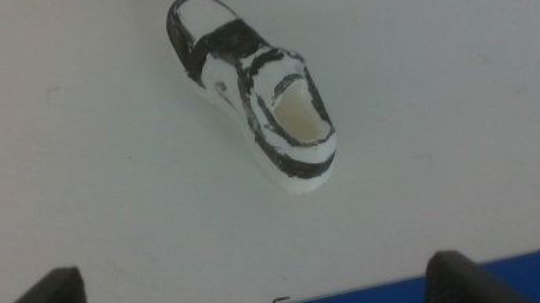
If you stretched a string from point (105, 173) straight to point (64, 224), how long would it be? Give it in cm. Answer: 4.4
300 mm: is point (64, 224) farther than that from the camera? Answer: yes
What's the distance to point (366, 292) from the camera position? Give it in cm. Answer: 41.6
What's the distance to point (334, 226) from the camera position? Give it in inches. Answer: 17.0
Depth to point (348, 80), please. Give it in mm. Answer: 480
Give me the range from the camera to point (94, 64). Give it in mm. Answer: 454
